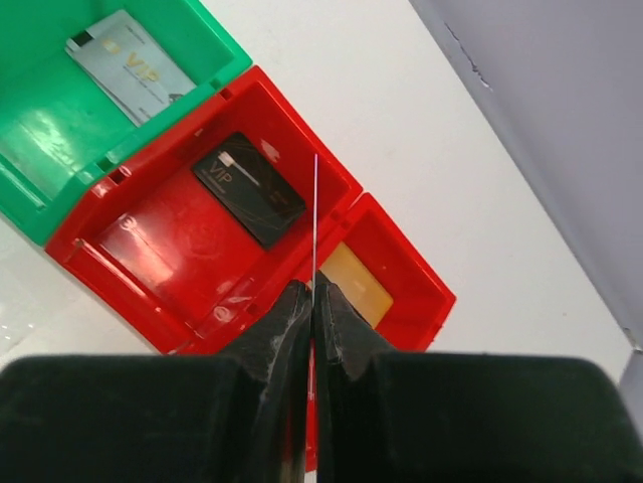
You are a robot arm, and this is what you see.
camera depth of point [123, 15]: 0.306 metres
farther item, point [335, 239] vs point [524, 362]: point [335, 239]
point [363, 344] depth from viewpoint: 0.082 metres
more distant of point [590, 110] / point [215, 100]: point [590, 110]
